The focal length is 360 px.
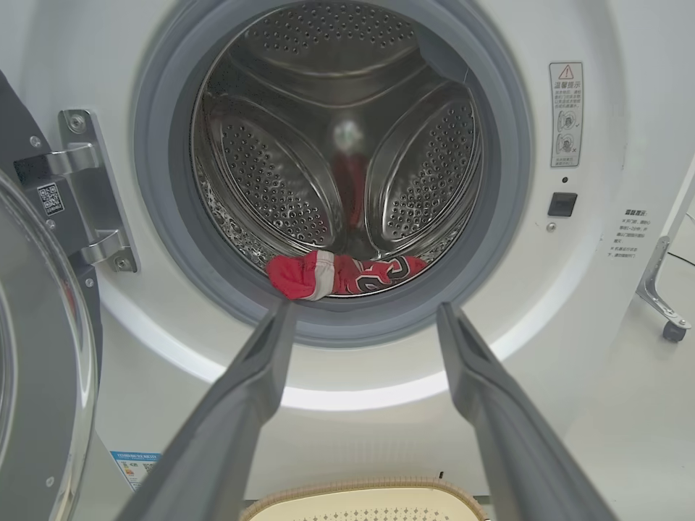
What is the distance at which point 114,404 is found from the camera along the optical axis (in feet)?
1.278

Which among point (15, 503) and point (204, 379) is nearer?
point (15, 503)

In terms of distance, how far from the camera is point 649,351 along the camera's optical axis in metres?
0.804

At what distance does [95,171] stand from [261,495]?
1.390ft

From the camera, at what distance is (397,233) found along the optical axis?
636 millimetres

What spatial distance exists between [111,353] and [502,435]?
398 mm

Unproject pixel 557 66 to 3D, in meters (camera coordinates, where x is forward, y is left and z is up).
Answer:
(0.241, -0.154, 0.143)

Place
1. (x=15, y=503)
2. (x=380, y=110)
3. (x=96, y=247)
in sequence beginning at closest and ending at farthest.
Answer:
(x=15, y=503), (x=96, y=247), (x=380, y=110)

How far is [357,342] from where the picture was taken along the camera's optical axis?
0.364 meters

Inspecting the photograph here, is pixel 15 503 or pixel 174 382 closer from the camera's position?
pixel 15 503

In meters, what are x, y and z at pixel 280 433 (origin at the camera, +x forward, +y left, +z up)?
(0.405, 0.075, -0.197)

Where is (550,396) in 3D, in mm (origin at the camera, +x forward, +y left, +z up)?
(377, -228, -153)

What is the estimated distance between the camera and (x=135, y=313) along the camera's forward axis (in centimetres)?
34.9

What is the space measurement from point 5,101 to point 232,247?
21.1 cm

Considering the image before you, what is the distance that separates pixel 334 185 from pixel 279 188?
97 millimetres

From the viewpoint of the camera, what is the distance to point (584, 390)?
372 millimetres

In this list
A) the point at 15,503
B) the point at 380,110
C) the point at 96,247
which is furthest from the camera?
the point at 380,110

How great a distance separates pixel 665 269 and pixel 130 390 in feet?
5.306

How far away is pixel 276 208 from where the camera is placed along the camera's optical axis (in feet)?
2.078

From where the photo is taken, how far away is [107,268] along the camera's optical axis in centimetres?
33.0

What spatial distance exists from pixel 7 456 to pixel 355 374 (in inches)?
10.84

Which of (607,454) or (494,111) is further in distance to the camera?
(607,454)

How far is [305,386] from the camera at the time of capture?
0.395 meters
